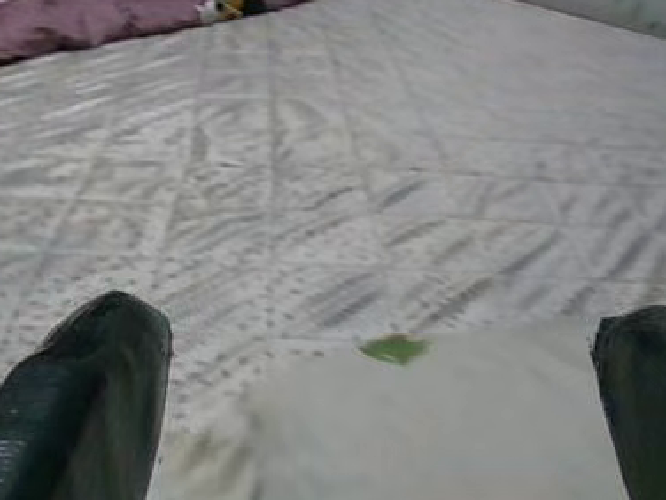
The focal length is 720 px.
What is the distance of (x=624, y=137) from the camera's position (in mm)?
888

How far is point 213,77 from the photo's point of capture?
0.98 meters

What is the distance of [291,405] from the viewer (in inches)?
13.33

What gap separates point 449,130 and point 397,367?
0.58 m

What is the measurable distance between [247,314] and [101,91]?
0.50 meters

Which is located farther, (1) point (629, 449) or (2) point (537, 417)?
(2) point (537, 417)

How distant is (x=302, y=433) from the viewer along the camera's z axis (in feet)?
1.03

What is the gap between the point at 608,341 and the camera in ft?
0.34

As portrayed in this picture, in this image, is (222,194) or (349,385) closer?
(349,385)

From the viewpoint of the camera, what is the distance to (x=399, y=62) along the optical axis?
1.07 m

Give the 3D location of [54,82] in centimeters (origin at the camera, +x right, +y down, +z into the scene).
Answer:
(-36.0, -21.4, 94.4)

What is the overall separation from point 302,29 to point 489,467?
40.67 inches

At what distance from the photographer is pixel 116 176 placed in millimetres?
733

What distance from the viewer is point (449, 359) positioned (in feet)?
1.08

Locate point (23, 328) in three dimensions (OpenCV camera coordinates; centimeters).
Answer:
(-22.6, 5.8, 52.3)

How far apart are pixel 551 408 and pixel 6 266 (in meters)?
0.47

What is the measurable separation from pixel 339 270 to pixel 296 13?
783 mm

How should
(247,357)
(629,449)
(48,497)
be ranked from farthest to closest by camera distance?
(247,357)
(629,449)
(48,497)

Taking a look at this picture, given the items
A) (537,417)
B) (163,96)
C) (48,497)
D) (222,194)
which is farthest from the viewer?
(163,96)

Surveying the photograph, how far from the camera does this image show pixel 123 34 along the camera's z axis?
3.605ft

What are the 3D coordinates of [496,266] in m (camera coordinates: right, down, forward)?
(0.142, 0.015, 0.629)

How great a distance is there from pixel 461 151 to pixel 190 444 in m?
0.51

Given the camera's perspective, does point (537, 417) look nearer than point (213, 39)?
Yes
